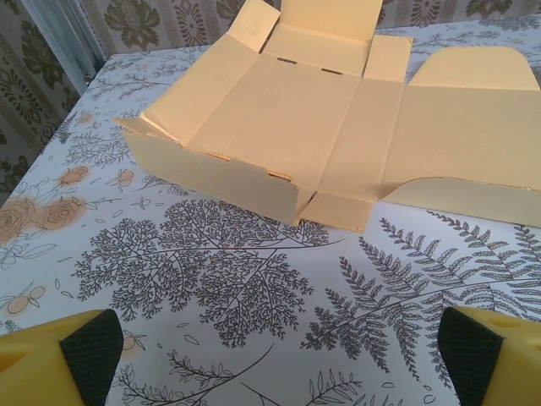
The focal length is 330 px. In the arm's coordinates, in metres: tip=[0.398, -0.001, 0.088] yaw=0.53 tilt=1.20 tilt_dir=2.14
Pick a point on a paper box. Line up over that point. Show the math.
Paper box: at (296, 122)
Spot straight below the gripper: (294, 389)
Gap right in the image ≈ 0.011 m
Gap up in the image ≈ 0.187 m
Image right, in the arm's axes = (cos(yaw), sin(yaw)) = (cos(0.53), sin(0.53)) = (0.863, 0.506)
Image up, in the arm's axes = (-sin(yaw), cos(yaw)) = (-0.506, 0.863)
Move = gap right × image right + gap up × image up = 0.011 × (0.863, 0.506) + 0.187 × (-0.506, 0.863) = (-0.085, 0.167) m
New position = tip + move = (0.398, -0.001) + (-0.085, 0.167) = (0.313, 0.166) m
Length of the move = √((-0.085)² + 0.167²) = 0.187 m
Lined up already (within 0.02 m)? 0.187 ≥ 0.02, so no
